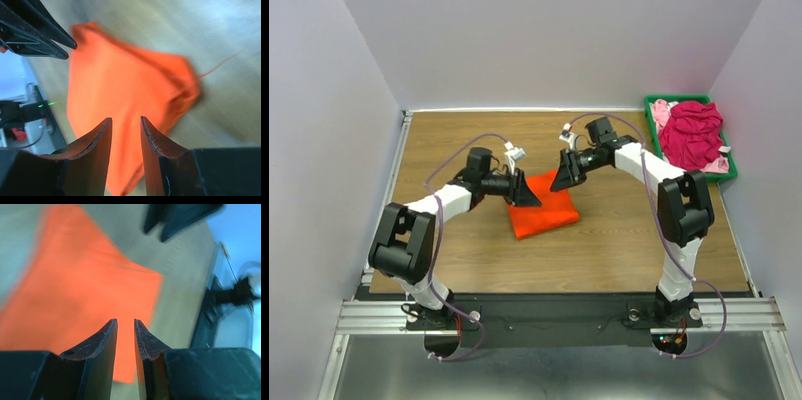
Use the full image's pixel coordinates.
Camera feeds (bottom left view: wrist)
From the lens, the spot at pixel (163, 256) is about 40.7 centimetres away.
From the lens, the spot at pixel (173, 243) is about 45.4 centimetres away.
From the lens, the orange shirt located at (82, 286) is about 24.3 centimetres away.
